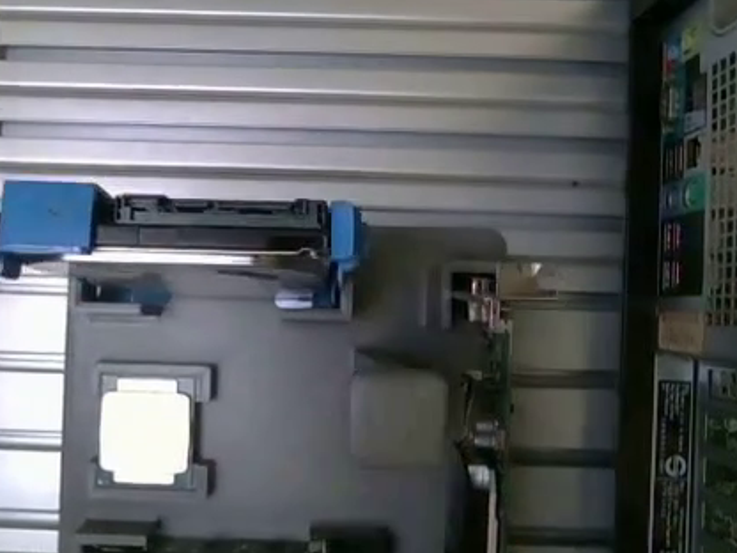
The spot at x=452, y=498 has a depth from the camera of 312 mm.
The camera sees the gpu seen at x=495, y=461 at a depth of 272 mm.
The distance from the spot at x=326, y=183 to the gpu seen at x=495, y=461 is 159 mm.
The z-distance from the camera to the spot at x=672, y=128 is 335 mm.
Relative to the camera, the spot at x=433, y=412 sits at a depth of 203 mm.
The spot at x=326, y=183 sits 353 mm from the camera.
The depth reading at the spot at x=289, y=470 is 334 mm.
